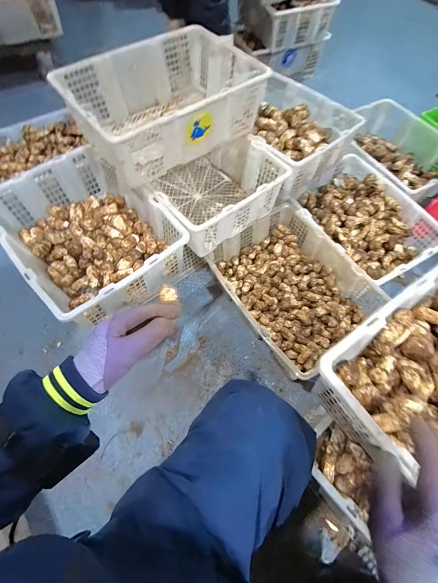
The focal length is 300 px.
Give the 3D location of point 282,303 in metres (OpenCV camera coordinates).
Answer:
(0.187, 0.037, 0.896)

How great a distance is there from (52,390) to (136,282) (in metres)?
0.419

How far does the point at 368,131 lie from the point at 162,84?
0.916 metres

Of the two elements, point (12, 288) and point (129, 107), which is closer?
point (129, 107)

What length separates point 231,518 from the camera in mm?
353

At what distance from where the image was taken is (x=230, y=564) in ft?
1.125

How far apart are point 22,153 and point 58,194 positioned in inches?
13.69

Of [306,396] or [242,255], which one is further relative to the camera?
[242,255]

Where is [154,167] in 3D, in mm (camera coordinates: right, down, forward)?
(-162, -315, 764)

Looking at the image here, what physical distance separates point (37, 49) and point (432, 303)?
6.033 ft

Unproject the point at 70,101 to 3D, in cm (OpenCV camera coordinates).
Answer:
(-34.5, -44.2, 70.1)

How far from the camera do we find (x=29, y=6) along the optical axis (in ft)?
3.905

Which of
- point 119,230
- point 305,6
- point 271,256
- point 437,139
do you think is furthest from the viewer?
point 305,6

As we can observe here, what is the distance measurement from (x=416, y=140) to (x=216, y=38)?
0.879 metres

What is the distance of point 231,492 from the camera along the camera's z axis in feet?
1.175

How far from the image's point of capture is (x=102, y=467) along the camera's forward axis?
0.767m

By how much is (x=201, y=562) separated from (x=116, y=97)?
1038mm

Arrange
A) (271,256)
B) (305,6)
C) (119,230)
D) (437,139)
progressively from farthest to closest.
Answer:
(305,6), (437,139), (271,256), (119,230)

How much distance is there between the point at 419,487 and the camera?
0.886ft

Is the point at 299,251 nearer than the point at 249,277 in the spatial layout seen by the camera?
No

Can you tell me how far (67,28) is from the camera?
1795 millimetres

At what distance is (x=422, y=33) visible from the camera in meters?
1.803

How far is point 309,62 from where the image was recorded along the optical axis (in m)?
1.516
